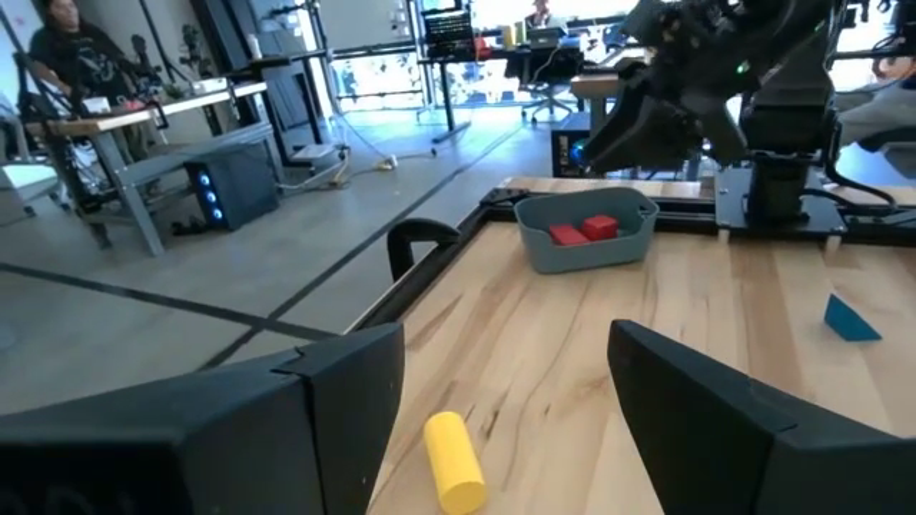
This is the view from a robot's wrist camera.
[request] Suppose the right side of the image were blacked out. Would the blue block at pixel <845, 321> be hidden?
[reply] yes
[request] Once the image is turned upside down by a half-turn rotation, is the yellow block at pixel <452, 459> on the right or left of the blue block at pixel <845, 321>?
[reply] right
